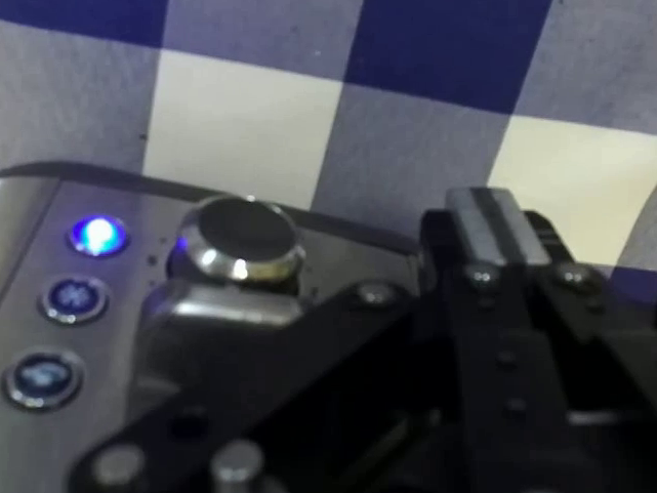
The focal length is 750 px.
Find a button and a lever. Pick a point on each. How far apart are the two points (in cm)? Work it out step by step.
Button: at (97, 237), depth ≈ 14.3 cm
Lever: at (203, 319), depth ≈ 12.1 cm
Difference in the image plane ≈ 2.7 cm
Depth difference = 14.3 − 12.1 = 2.2 cm
Distance = √(difference in the image plane² + depth difference²) = √(2.7² + 2.2²) = 3.5 cm
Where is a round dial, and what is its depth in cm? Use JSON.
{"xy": [249, 237], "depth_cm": 13.4}
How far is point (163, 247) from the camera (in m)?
0.145
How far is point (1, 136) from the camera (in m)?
0.192
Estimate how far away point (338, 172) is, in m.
0.200
